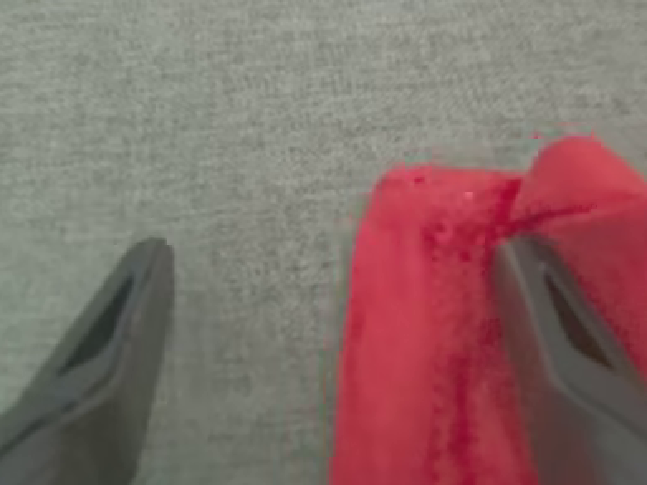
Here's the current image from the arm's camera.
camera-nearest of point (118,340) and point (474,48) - point (118,340)
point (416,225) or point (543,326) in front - point (543,326)
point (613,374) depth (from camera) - 8.4 centimetres
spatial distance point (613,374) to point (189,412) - 5.0 centimetres
